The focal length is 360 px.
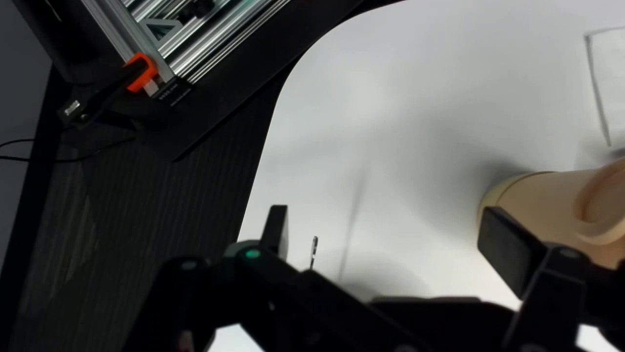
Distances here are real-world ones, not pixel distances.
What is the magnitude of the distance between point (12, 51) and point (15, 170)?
1.252 ft

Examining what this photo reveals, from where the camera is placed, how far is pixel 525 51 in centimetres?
35.5

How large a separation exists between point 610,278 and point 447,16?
0.328 meters

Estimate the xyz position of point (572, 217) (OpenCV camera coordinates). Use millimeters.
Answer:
(134, 21, 186)

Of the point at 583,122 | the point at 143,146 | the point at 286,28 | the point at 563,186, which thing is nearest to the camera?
the point at 563,186

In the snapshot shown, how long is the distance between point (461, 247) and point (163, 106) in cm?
36.3

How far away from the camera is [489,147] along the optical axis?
35.7 centimetres

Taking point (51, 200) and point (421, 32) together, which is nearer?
point (421, 32)

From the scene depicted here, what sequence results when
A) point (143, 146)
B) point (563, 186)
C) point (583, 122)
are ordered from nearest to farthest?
point (563, 186) → point (583, 122) → point (143, 146)

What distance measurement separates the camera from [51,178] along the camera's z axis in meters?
1.314

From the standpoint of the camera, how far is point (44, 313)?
131.4cm

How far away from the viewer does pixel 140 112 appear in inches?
16.74

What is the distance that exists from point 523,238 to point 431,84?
0.892ft

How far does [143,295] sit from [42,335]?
1.459 ft

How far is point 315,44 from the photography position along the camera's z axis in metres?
0.391

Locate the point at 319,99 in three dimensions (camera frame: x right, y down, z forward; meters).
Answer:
(0.005, -0.085, 0.389)

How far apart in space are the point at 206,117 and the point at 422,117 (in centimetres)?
23.9

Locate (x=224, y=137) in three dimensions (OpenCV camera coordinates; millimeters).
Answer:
(-303, -135, 1196)

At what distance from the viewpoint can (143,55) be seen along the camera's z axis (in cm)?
37.5

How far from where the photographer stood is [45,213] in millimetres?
1317

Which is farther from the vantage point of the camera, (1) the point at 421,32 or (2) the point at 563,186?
(1) the point at 421,32

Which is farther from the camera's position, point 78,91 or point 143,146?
point 143,146

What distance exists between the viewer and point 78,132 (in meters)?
1.295
